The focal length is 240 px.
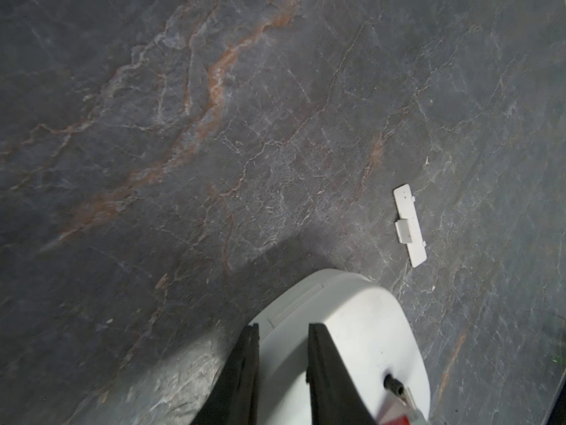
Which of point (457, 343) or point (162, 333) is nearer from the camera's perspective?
point (162, 333)

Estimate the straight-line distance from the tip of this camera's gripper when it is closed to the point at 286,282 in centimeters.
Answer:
4.1

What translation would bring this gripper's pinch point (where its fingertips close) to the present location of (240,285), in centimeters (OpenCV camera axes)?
(-2.1, -1.3, 2.8)

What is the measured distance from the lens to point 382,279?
0.548ft

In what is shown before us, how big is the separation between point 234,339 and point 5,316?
8.9 cm

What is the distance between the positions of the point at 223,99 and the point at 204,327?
10.8 centimetres

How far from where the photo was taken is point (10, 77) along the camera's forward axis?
0.088 meters

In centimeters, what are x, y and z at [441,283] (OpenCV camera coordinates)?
(12.8, 5.3, 19.5)

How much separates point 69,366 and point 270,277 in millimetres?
90

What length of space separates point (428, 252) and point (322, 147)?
4.70 inches

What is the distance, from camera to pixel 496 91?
238 mm

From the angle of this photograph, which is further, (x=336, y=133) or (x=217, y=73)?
(x=336, y=133)

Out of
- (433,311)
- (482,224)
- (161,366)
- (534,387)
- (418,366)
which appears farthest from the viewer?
(534,387)

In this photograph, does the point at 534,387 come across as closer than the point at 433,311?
No

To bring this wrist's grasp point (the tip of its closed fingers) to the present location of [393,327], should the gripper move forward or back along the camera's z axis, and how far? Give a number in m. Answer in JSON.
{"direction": "forward", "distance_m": 0.026}

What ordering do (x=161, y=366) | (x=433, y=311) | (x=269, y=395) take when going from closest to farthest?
(x=269, y=395)
(x=161, y=366)
(x=433, y=311)

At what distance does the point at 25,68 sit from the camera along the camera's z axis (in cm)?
9.0

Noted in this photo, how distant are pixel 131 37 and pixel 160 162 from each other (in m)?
0.054

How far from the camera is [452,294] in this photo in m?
0.200

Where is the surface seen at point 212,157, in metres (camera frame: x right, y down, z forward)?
(-0.036, -0.026, 0.119)

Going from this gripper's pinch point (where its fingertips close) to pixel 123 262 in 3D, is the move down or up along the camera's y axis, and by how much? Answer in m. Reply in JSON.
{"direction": "up", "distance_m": 0.028}

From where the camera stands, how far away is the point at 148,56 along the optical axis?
0.353 ft

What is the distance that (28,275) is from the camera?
0.295 feet

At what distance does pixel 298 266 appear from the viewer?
0.139 m

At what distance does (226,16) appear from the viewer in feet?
0.404

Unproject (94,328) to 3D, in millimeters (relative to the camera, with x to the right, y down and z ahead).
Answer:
(-78, 45, 99)
